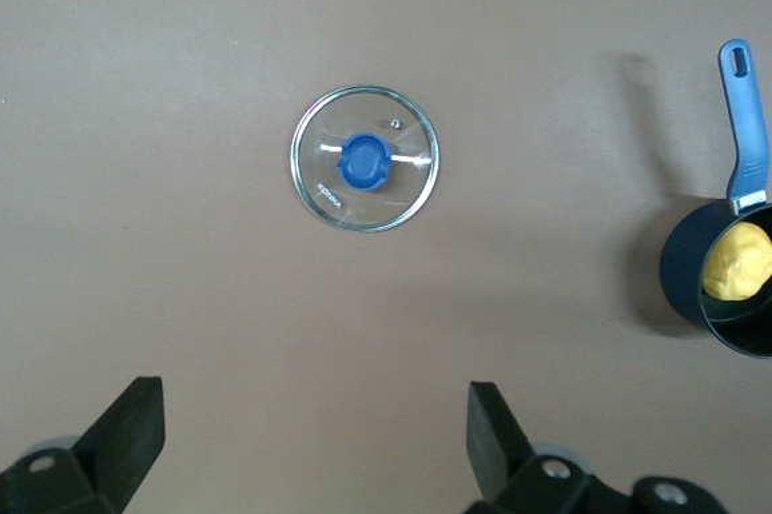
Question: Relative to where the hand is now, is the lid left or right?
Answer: Right

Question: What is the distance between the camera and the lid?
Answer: Around 55.5 cm

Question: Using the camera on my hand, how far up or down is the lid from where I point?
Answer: Up: 10.2 cm

